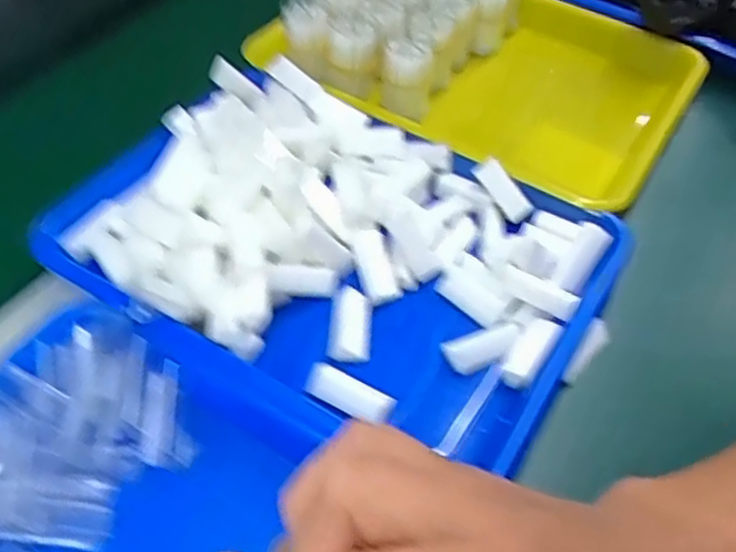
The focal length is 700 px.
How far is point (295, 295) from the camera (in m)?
0.430
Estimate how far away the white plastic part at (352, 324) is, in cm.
43.6
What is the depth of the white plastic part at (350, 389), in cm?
40.5
